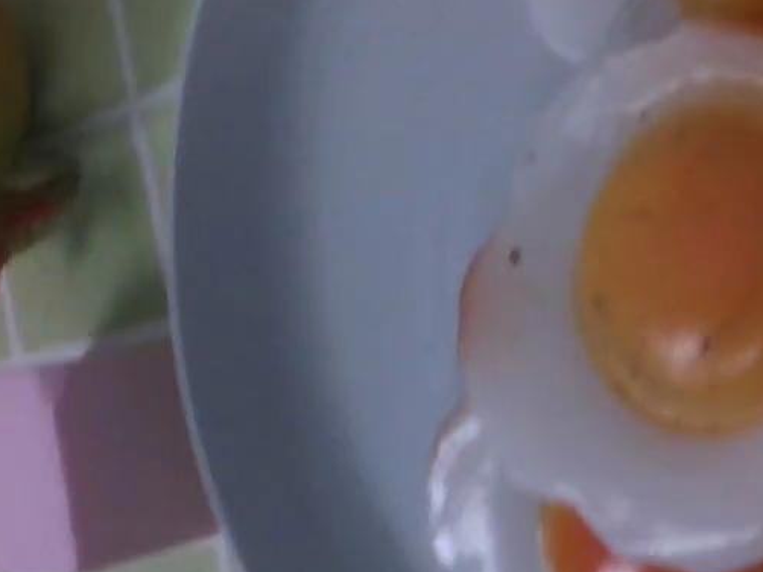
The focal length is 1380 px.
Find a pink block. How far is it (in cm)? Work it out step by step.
Position in the image: (60, 434)
Endpoints: (43, 365), (94, 569)
Size in the image = sqrt((94 - 43)**2 + (569 - 365)**2) = 210 px
Actual size ~ 3.6 cm
Depth = focal length * actual size / size in the image = 1380 * 3.6 / 210 = 23.7 cm
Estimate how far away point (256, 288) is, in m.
0.235
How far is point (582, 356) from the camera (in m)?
0.197
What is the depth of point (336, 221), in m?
0.233
